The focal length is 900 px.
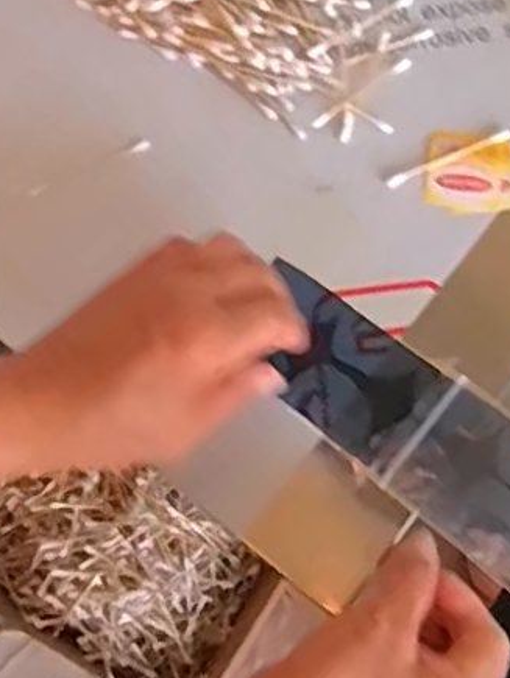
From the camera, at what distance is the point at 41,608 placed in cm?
81.5

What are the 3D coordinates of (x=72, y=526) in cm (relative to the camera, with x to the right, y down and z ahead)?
(-16.3, 16.7, 82.3)

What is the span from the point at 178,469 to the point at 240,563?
400mm

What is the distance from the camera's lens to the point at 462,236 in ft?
1.528

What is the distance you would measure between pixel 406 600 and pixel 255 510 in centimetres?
9.3

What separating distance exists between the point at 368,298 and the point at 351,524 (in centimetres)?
11.2

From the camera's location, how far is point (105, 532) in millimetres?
815

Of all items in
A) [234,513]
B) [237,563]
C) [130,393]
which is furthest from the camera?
[237,563]

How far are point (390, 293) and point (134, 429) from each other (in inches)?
6.46

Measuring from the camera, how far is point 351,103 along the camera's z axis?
0.480 meters

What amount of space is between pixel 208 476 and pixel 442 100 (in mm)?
237

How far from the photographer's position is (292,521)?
435 millimetres

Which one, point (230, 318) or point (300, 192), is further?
point (300, 192)

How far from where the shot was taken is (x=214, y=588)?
81.4 cm

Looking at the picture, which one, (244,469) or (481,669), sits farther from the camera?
(244,469)

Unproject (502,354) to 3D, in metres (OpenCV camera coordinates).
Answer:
(0.124, 0.008, 0.450)

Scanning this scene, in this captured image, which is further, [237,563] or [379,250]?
[237,563]

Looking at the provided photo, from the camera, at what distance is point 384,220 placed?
18.52 inches

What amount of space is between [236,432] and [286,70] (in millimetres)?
199

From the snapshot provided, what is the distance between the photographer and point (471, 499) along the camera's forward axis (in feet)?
1.411

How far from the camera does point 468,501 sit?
16.94 inches

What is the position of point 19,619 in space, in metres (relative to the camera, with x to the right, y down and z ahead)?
(-0.210, 0.249, 0.827)

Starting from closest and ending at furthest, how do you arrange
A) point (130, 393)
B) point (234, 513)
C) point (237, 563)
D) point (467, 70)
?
point (130, 393), point (234, 513), point (467, 70), point (237, 563)
